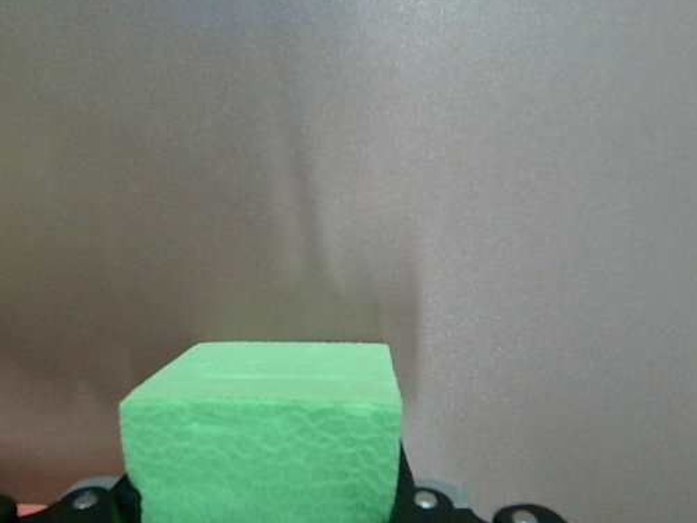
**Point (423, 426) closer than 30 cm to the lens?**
Yes

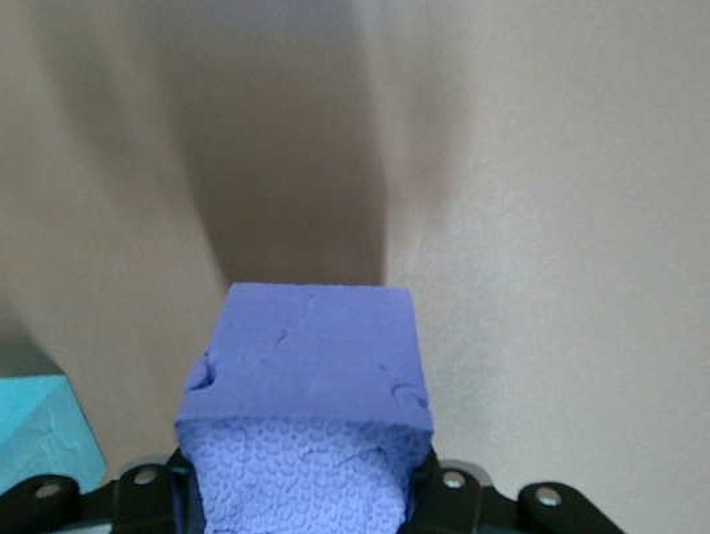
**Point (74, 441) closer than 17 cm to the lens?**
No

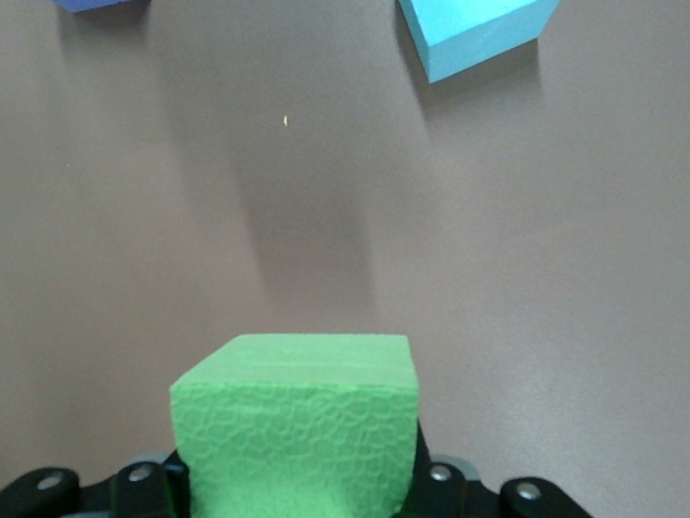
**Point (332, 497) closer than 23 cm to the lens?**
Yes

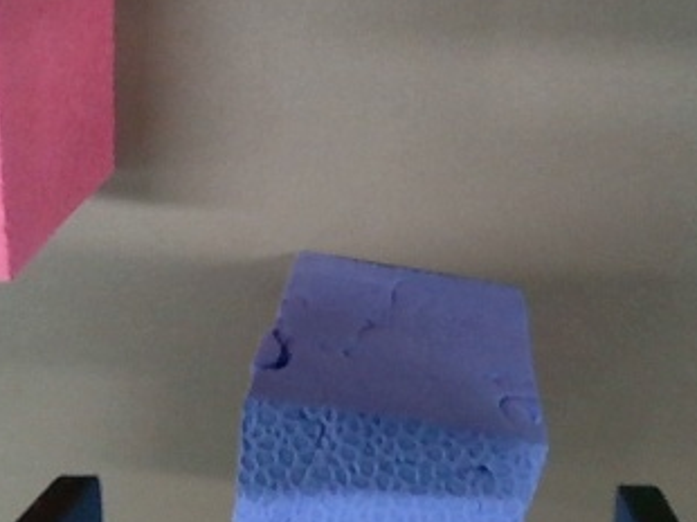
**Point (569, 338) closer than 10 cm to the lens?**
No

